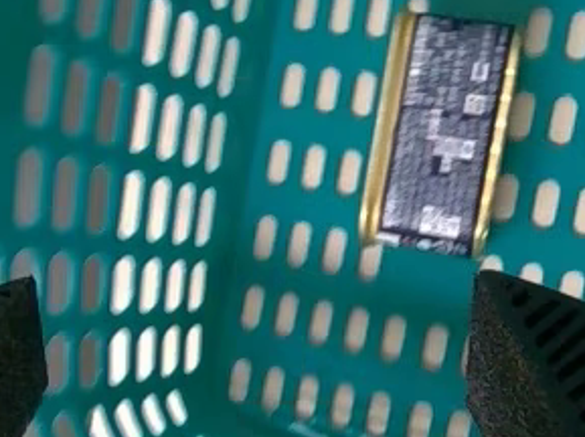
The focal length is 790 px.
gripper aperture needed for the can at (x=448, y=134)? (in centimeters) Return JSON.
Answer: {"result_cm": 5.1}
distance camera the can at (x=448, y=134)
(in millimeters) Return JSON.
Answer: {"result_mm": 314}
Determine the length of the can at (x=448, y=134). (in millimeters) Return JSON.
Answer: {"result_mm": 92}
